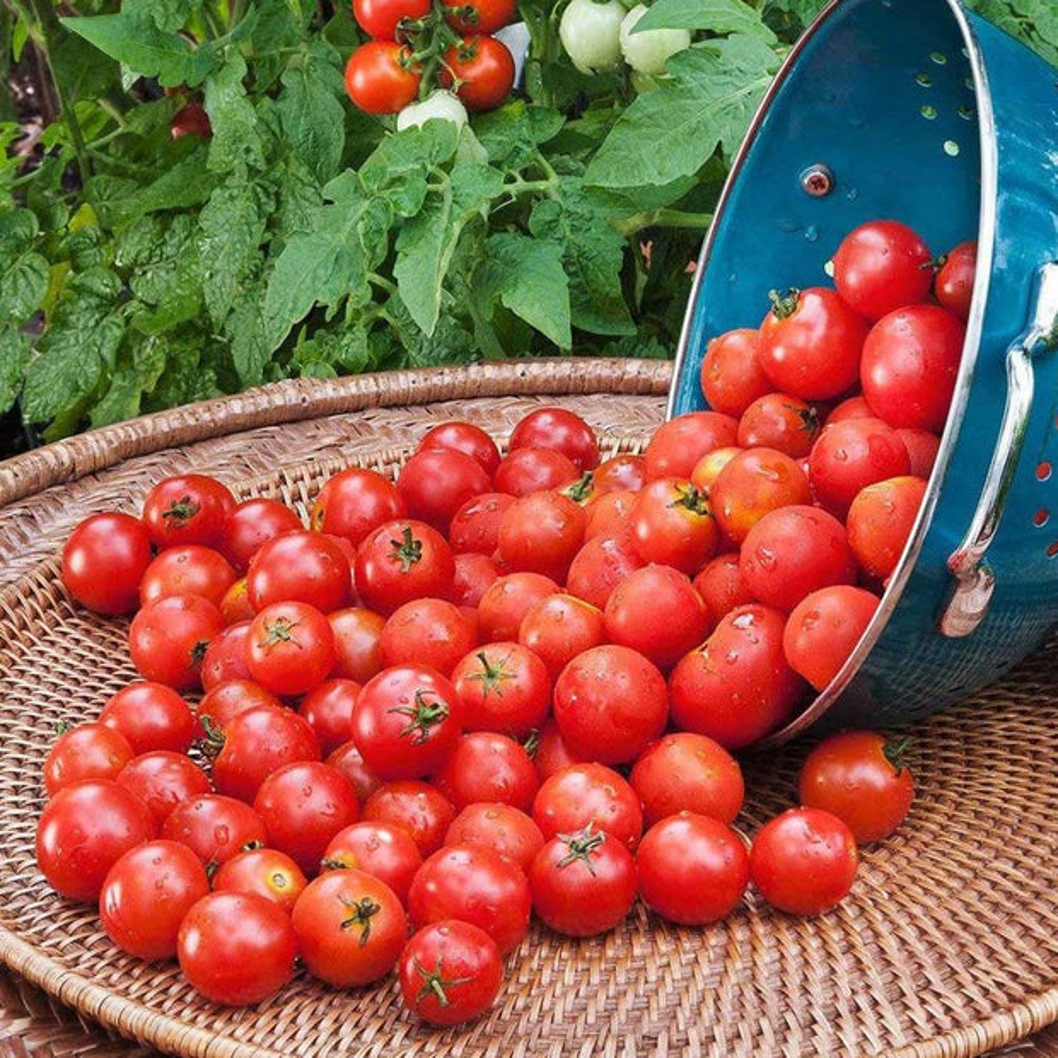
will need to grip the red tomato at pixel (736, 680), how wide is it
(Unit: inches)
1.5
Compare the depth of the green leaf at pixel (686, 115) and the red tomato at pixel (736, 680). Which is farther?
green leaf
